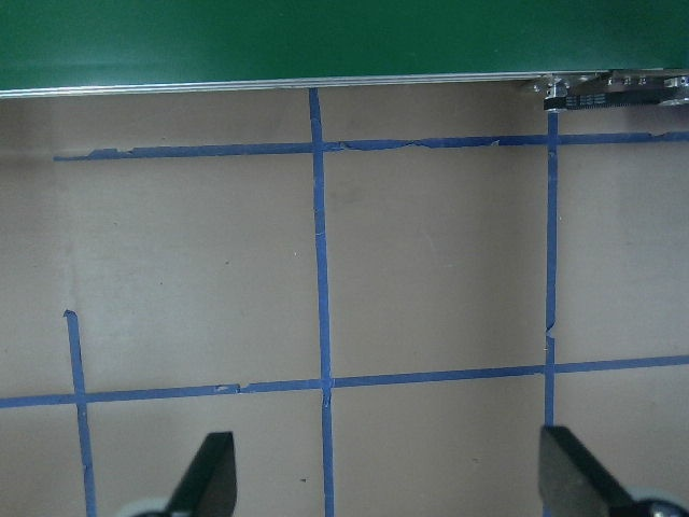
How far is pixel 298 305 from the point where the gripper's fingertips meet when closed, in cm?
35.1

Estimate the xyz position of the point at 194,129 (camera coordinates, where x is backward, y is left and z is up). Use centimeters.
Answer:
(-47.8, 14.6, 12.3)

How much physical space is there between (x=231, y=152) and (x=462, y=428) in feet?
1.217

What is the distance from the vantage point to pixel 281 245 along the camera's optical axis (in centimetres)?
49.8

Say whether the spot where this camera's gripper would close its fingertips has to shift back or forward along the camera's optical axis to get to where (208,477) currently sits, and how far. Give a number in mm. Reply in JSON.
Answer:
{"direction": "back", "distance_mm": 41}

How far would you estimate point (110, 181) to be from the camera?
0.478m

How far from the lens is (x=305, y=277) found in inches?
19.82

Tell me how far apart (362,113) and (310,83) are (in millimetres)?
85

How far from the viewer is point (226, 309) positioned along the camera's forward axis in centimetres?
50.1

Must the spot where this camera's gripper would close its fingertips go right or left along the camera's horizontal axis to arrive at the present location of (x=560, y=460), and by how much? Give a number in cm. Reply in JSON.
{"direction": "right", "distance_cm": 4.4}

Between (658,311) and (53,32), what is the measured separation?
2.069ft

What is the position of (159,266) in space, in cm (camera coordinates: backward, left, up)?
(-49.1, 18.3, -0.8)

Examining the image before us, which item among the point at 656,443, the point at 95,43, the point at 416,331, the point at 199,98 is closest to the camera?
the point at 95,43

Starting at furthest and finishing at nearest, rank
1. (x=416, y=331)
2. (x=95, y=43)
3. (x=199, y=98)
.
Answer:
1. (x=416, y=331)
2. (x=199, y=98)
3. (x=95, y=43)

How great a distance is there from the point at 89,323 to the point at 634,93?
0.552 metres

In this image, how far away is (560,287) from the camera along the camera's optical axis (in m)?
0.524

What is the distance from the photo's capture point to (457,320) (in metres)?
0.520

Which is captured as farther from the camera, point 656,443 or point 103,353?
point 656,443

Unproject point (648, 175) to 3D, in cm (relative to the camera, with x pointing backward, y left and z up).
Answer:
(-51.7, -31.3, 8.7)

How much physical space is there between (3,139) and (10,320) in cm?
17.3

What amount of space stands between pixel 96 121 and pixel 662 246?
1.916 ft

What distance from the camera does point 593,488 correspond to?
11.3 centimetres

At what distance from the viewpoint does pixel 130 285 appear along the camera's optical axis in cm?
49.1

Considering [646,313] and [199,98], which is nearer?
[199,98]

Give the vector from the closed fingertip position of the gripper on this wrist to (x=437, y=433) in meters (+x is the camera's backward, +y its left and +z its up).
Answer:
(-0.373, -0.085, -0.129)

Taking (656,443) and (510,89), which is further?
(656,443)

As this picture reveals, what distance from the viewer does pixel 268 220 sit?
0.494 m
